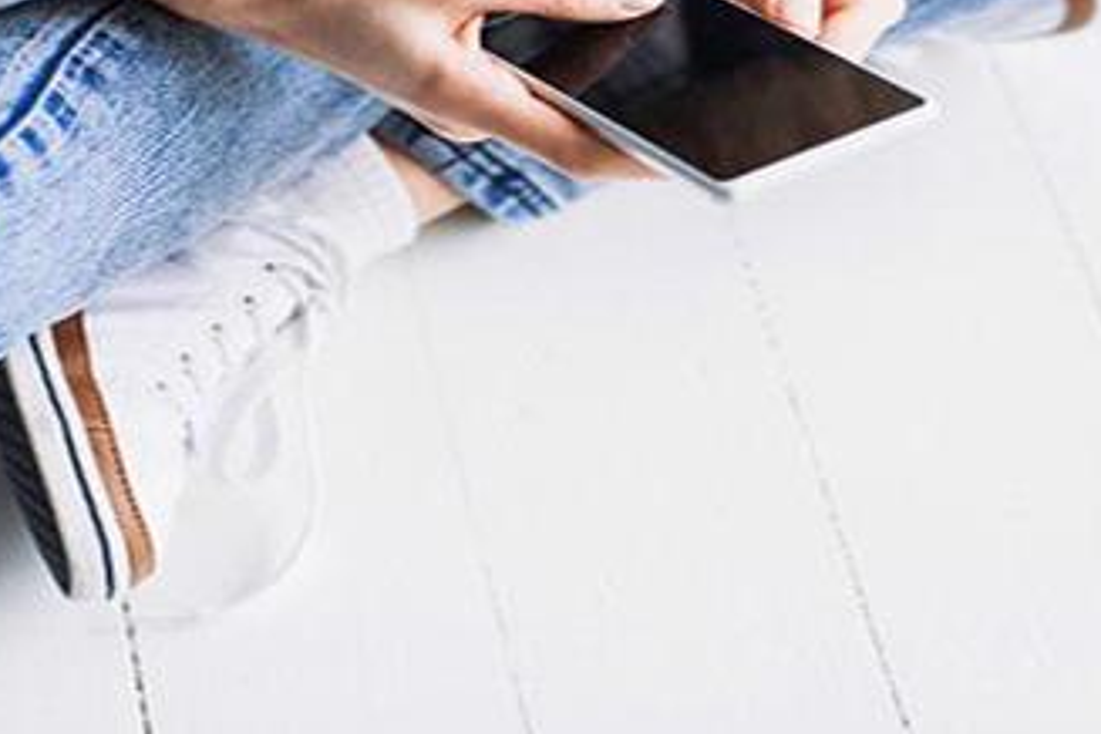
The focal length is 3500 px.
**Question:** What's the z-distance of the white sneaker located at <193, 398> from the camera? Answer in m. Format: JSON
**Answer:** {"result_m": 1.29}

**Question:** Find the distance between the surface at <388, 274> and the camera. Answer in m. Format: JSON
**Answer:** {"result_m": 1.38}

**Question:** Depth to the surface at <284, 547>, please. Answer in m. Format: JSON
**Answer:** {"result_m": 1.29}

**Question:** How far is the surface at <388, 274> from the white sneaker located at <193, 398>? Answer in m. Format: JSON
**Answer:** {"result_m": 0.13}

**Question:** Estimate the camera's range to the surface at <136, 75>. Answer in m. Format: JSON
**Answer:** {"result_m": 1.21}

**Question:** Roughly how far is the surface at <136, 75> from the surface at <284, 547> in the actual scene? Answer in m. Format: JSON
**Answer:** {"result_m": 0.20}

